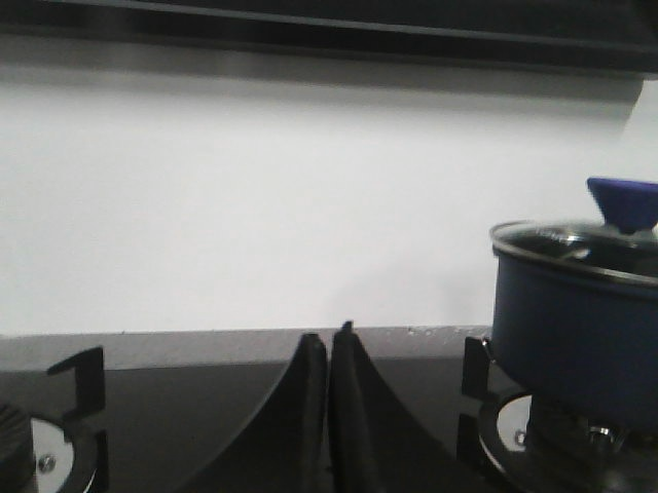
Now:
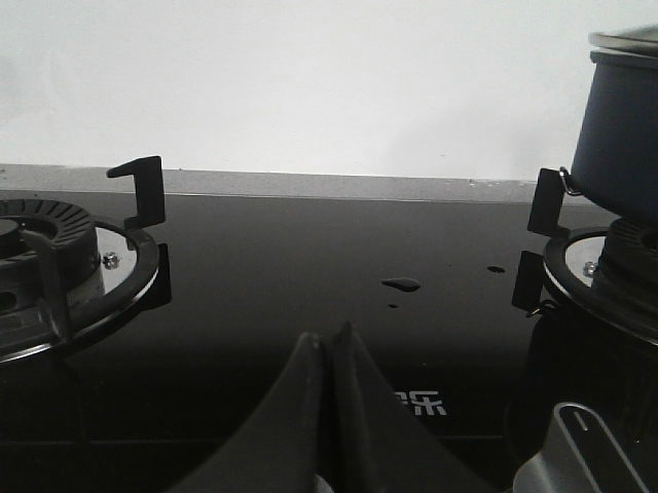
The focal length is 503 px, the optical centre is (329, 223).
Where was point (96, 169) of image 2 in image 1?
[34, 339]
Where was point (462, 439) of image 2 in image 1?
out of view
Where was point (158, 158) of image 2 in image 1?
[100, 349]
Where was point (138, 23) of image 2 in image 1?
[88, 198]
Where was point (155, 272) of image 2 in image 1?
[92, 476]
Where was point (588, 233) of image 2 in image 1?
[516, 394]
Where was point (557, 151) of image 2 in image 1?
[486, 301]
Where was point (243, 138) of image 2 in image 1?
[188, 298]
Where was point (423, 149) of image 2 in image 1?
[363, 301]
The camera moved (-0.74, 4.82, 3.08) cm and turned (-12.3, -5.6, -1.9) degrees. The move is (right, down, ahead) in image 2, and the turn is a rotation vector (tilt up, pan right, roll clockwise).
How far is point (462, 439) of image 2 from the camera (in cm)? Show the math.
In image 1: out of view, so can't triangulate
Depth by eye ≈ 20.9 cm
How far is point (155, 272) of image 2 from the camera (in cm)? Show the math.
In image 1: (92, 476)
Lens distortion: small
Corrected for the turn = (92, 476) rotated by (12.3, 5.6, 1.9) degrees = (159, 339)
Disparity in y = 339 - 272 = 67 px
Pixels from centre = 339 - 223 = 116 px
Depth = (focal length · move down - pixels from centre · move ahead) / disparity = (503 · 4.82 - 116 · 3.08) / 67 = (2424.46 - 357.28) / 67 = 2067.18 / 67 = 30.9 cm
